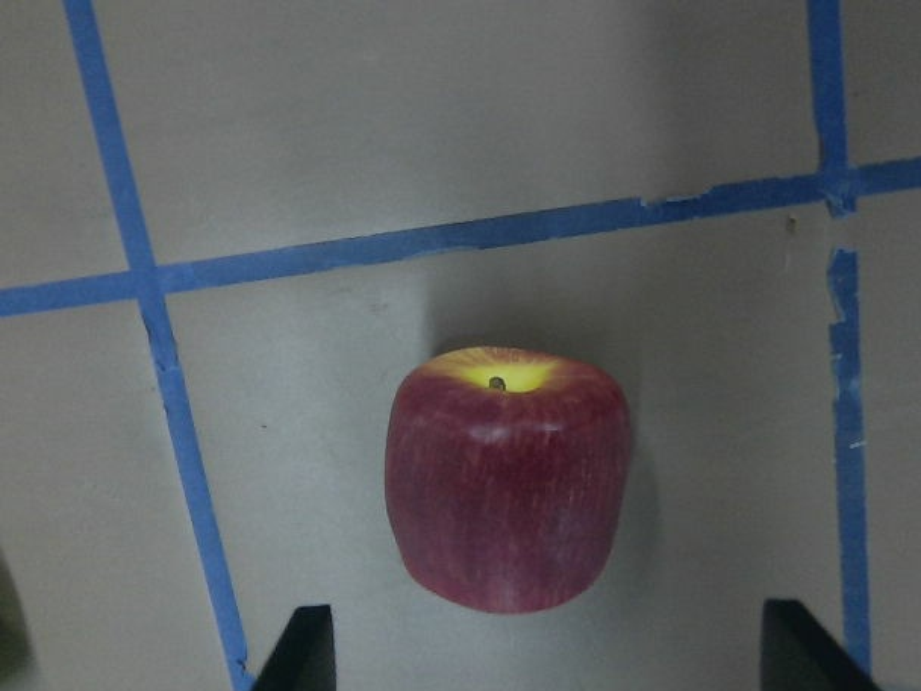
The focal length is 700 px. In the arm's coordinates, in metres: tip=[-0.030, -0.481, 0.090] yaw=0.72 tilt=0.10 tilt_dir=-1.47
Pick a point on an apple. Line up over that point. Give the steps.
Apple: pixel (506, 465)
Going straight down, the gripper lands at: (542, 557)
Error right in the image ≈ -0.010 m
Error up in the image ≈ 0.027 m
Image right, in the arm's axes = (cos(yaw), sin(yaw)) = (cos(0.72), sin(0.72)) = (0.752, 0.659)
Image up, in the arm's axes = (-sin(yaw), cos(yaw)) = (-0.659, 0.752)
Move = error right · image right + error up · image up = -0.010 · (0.752, 0.659) + 0.027 · (-0.659, 0.752) = (-0.025, 0.014) m
Target = tip + move = (-0.030, -0.481) + (-0.025, 0.014) = (-0.055, -0.467) m
Distance to move = √((-0.025)² + 0.014²) = 0.029 m
Lined up before moving (within 0.02 m)? 0.029 ≥ 0.02, so no
